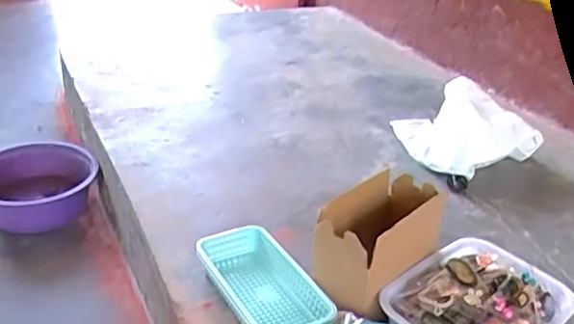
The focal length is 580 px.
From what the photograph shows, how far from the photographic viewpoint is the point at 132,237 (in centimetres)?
121.1

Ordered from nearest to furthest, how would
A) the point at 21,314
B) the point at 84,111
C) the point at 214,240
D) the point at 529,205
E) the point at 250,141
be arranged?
the point at 214,240 < the point at 21,314 < the point at 529,205 < the point at 250,141 < the point at 84,111

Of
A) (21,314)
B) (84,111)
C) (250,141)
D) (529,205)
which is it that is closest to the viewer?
(21,314)

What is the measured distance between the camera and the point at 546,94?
5.336 ft

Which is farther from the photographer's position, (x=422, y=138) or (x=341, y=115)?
(x=341, y=115)

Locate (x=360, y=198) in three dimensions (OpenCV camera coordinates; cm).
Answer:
(11.6, 5.7, 90.7)

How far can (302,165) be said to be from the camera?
4.283ft

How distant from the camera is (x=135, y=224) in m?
1.17

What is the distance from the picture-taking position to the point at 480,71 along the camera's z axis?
181.0 cm

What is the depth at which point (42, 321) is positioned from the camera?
3.637ft

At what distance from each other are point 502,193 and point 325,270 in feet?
2.01

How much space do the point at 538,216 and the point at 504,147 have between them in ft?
0.62

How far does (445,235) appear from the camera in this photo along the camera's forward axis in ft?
3.60

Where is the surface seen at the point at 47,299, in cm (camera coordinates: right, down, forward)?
(-48.4, 27.8, 117.0)

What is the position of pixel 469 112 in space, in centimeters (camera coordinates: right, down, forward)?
(43.5, -11.8, 137.9)

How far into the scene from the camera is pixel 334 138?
1425 millimetres

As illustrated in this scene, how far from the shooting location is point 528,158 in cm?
138.5

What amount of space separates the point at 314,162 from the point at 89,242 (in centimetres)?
56.1

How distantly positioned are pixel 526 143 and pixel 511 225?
26.7 cm

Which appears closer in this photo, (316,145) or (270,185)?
(270,185)

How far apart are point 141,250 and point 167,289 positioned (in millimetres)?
220

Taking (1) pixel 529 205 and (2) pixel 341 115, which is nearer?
(1) pixel 529 205

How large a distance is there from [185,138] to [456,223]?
0.65 meters
